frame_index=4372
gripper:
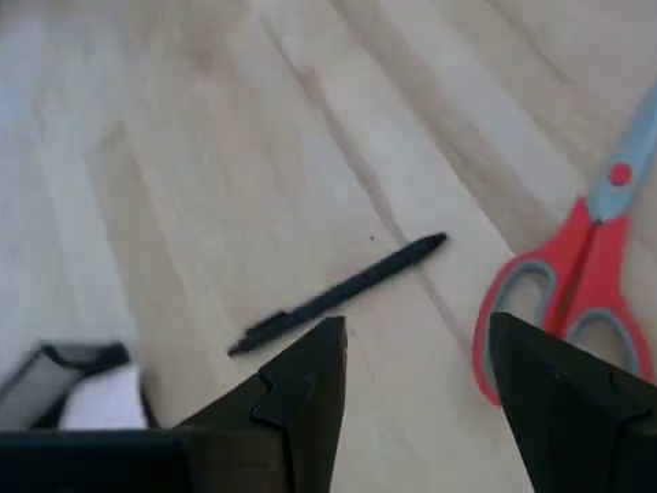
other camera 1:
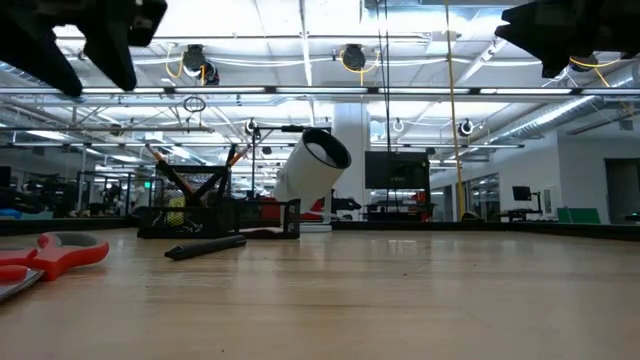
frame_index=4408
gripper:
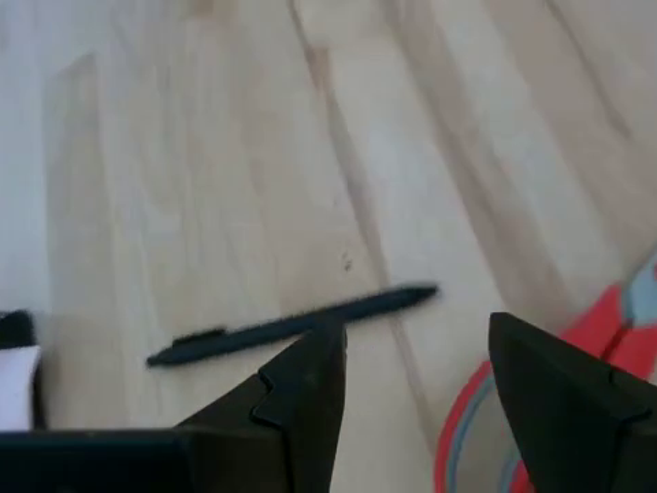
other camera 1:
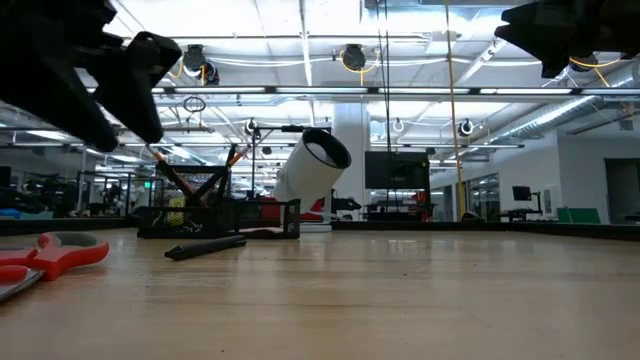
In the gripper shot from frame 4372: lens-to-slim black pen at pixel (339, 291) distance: 0.244 m
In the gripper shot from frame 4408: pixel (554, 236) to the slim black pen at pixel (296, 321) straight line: 0.116 m
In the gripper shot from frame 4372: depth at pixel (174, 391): 0.291 m
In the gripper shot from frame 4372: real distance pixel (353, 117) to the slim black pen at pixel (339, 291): 0.107 m
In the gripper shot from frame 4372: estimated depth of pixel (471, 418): 0.202 m
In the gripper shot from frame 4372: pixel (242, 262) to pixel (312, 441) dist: 0.221 m
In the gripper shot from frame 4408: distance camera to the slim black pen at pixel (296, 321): 0.200 m
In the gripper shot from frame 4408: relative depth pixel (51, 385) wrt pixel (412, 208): 0.056 m
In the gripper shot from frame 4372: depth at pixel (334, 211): 0.262 m
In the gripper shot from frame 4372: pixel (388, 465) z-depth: 0.216 m
